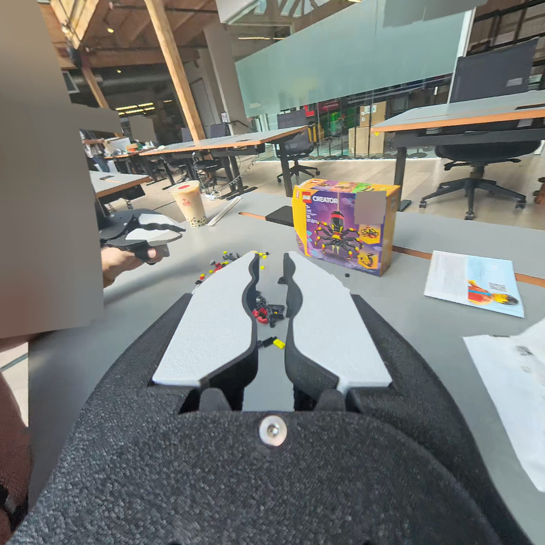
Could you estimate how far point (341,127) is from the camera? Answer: 3933mm
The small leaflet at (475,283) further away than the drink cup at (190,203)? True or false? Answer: False
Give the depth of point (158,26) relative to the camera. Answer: 3489mm
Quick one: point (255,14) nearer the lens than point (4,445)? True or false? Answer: False
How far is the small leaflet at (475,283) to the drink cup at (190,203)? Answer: 681mm
